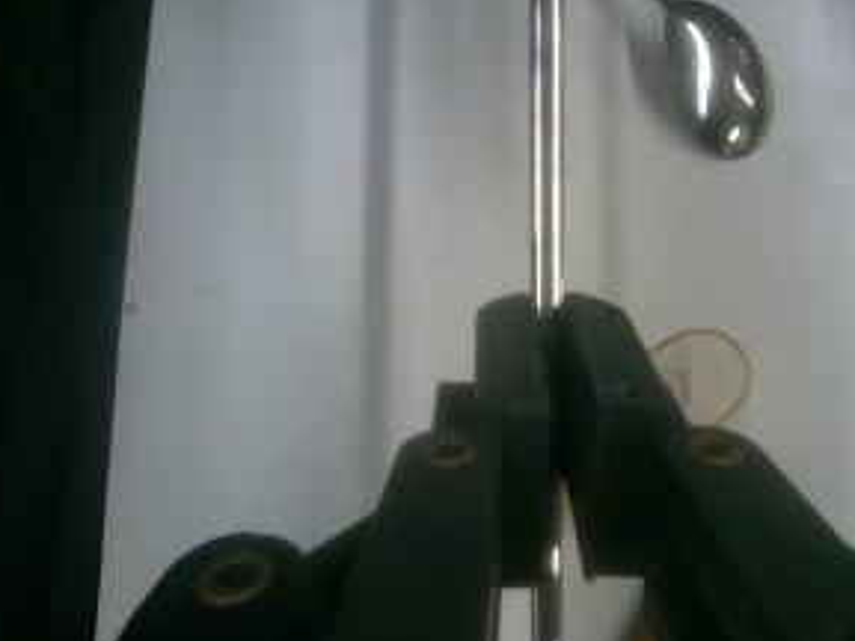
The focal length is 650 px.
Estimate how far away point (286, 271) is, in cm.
16.9
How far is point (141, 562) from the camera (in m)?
0.149
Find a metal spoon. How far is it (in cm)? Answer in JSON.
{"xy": [719, 75], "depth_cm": 19.7}
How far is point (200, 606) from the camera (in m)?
0.052
